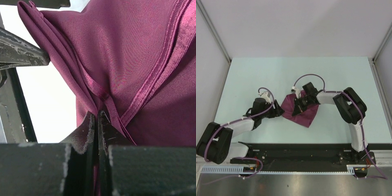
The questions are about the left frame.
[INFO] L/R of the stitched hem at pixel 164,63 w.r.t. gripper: right
